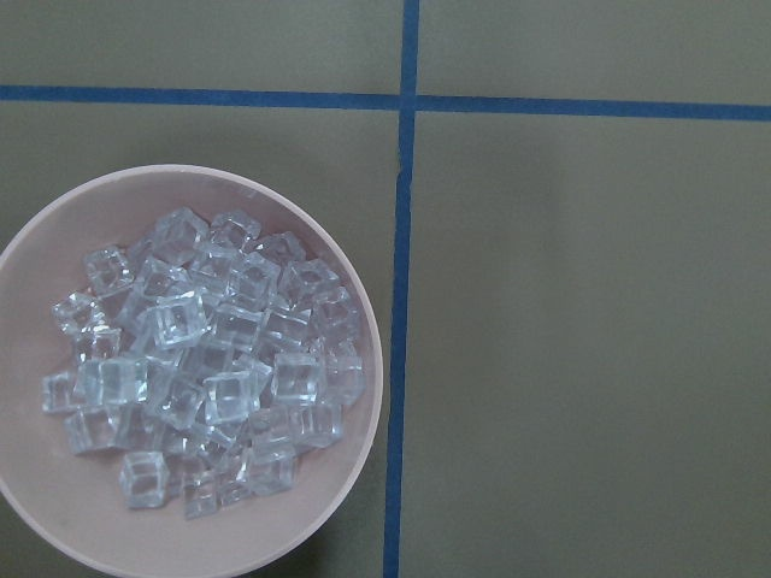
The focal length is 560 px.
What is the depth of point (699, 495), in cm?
35.6
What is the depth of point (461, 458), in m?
0.36
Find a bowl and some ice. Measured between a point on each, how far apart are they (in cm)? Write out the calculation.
Bowl: at (65, 494), depth ≈ 29.1 cm
Ice: at (146, 472), depth ≈ 31.4 cm
Offset in the image plane ≈ 3.3 cm
Depth offset = 31.4 - 29.1 = 2.3 cm
Distance = √(offset in the image plane² + depth offset²) = √(3.3² + 2.3²) = 4.0 cm
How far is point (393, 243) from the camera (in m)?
0.36
